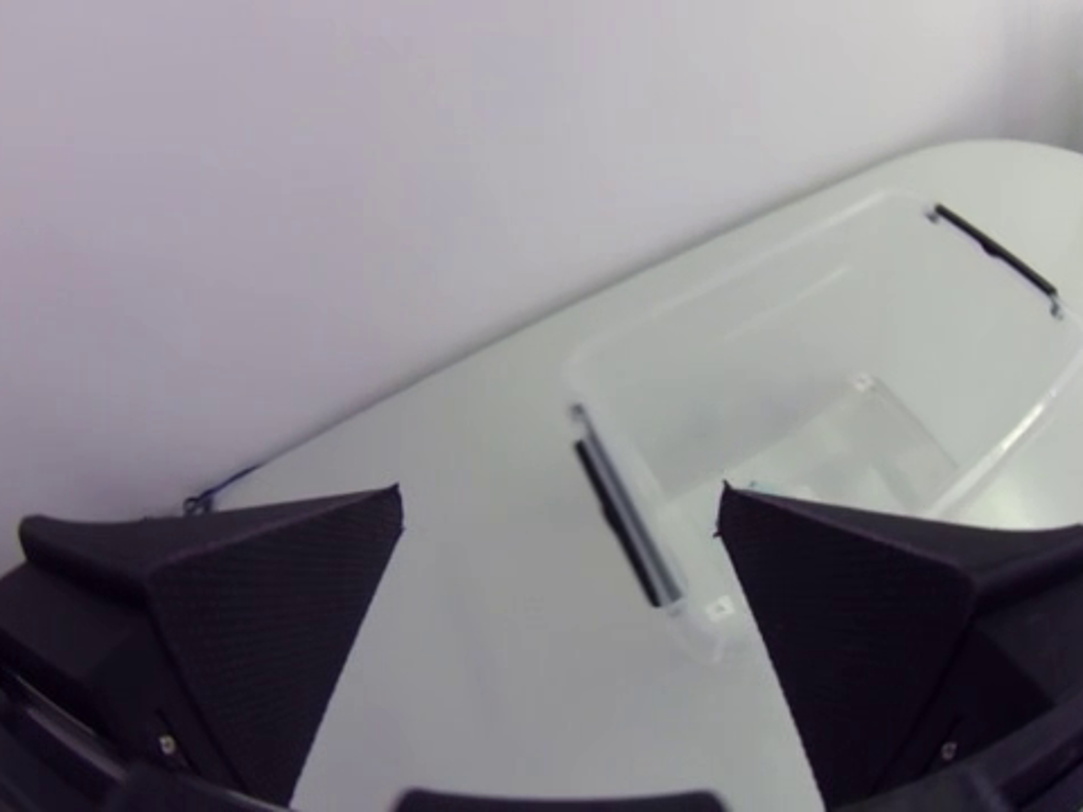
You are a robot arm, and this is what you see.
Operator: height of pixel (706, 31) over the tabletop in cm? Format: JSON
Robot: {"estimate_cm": 24.8}
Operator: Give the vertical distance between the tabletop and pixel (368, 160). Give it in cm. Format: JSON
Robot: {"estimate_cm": 25.9}
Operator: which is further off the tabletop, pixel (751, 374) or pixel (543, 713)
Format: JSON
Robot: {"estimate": "pixel (751, 374)"}
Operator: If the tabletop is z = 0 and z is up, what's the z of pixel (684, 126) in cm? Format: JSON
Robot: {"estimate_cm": 15.1}
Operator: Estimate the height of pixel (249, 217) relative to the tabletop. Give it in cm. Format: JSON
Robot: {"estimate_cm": 27.6}
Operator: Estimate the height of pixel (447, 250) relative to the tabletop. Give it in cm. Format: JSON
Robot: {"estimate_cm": 13.3}
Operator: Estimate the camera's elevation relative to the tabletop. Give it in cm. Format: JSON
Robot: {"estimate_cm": 38.0}
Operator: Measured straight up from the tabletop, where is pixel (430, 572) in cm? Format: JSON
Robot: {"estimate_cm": 0.0}
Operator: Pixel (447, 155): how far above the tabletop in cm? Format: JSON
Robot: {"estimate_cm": 22.6}
